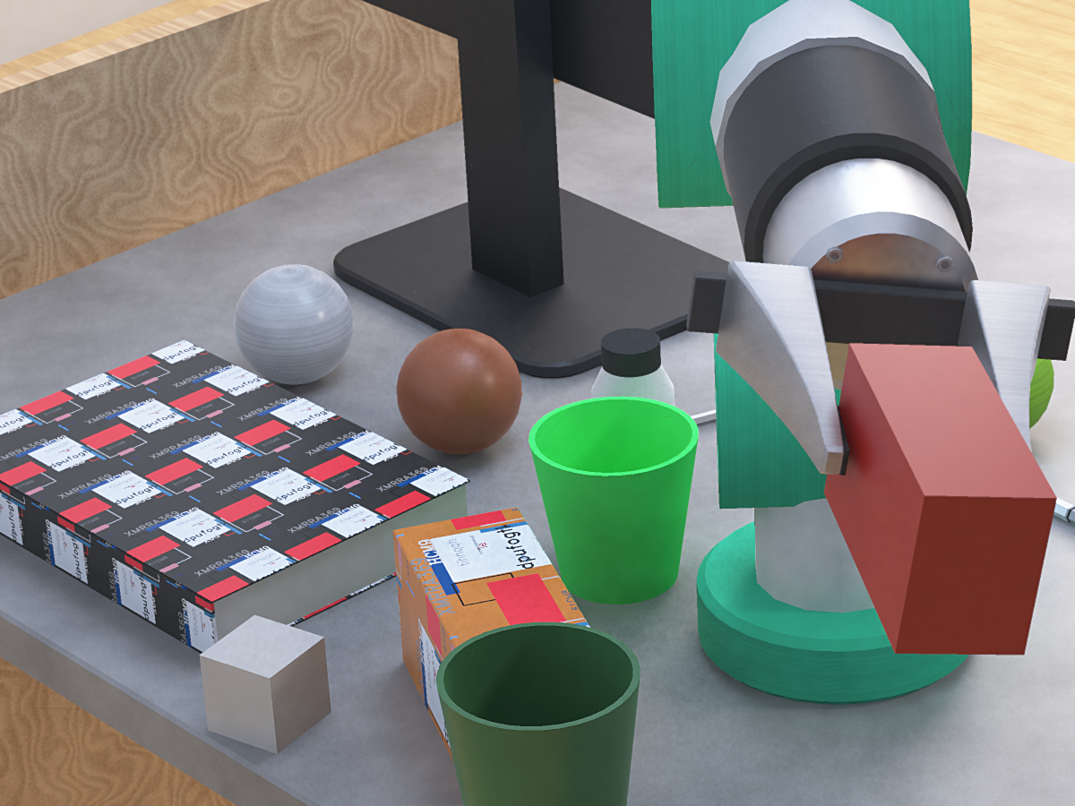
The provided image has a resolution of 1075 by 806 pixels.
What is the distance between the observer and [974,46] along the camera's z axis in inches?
178.37

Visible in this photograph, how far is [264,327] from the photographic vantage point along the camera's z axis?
178.9 cm

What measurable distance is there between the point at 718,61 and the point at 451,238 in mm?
849

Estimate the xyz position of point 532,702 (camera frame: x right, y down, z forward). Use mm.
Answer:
(-2, 128, 1396)

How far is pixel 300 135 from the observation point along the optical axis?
2120mm

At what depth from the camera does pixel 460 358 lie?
170.7 cm

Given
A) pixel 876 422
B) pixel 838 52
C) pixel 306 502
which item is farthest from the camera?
pixel 306 502

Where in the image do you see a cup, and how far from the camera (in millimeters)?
(615,512), 1562 millimeters

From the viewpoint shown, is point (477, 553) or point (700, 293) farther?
point (477, 553)

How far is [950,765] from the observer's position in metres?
1.457

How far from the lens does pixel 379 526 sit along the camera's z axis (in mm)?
1615

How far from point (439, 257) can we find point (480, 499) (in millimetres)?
285

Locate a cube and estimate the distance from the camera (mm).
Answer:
(265, 683), 1477 mm

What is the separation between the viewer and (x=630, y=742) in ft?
4.427

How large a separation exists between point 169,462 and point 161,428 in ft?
0.129

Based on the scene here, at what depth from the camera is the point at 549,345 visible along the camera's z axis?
183.3cm

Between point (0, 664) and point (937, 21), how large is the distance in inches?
43.77

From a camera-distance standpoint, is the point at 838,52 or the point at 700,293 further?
the point at 838,52

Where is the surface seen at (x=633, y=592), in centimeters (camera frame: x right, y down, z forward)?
(4.7, 9.2, 159.2)
